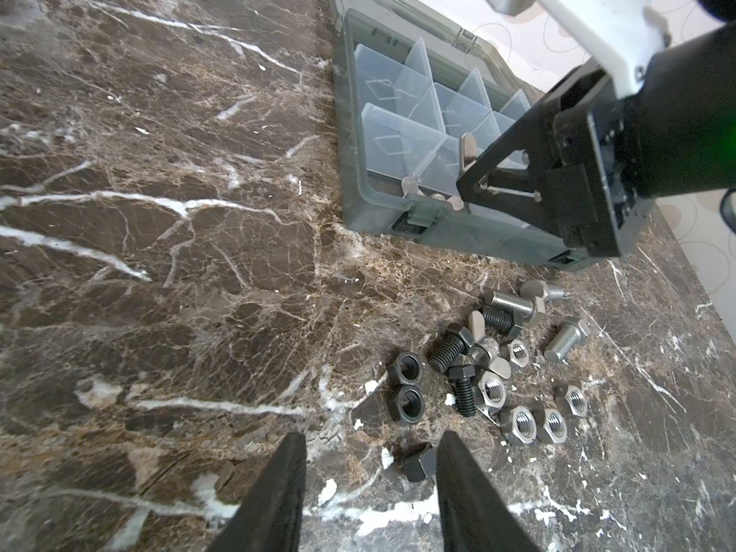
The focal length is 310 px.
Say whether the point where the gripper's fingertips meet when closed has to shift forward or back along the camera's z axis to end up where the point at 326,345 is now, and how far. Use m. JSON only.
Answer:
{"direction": "forward", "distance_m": 0.102}

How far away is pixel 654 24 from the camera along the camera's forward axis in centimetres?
12.4

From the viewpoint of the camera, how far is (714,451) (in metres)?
0.348

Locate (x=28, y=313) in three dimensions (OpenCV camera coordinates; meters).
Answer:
(-0.154, 0.016, 0.141)

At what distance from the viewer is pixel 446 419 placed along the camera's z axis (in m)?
0.215

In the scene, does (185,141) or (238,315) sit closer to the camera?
(238,315)

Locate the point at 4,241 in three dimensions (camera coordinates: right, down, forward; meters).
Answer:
(-0.172, -0.016, 0.148)

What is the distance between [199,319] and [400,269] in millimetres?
145

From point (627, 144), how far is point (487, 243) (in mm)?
144

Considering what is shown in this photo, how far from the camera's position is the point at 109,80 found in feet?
0.666

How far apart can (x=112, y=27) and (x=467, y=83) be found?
31.5cm

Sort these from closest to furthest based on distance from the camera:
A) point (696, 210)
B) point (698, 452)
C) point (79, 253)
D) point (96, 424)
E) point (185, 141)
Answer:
point (96, 424), point (79, 253), point (185, 141), point (698, 452), point (696, 210)

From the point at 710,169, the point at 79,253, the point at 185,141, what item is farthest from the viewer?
the point at 185,141

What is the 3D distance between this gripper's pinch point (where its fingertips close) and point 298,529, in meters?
0.028

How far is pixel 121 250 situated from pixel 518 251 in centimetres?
30.2

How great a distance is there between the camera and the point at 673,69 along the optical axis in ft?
0.377

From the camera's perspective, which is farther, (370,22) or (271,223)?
(370,22)

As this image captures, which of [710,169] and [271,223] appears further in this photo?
[271,223]

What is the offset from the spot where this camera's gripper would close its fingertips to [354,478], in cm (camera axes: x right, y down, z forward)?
(-0.8, 5.6, 7.9)

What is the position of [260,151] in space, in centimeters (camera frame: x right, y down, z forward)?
(-8.1, -8.8, 23.4)

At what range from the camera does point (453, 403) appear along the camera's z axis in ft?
0.731

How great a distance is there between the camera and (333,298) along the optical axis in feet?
0.699

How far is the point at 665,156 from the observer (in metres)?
0.120

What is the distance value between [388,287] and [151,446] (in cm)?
16.3

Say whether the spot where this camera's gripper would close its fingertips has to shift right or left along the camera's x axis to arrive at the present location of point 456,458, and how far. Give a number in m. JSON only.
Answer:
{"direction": "right", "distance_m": 0.022}

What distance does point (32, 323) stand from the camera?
0.462 feet

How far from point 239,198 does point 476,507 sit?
20.6cm
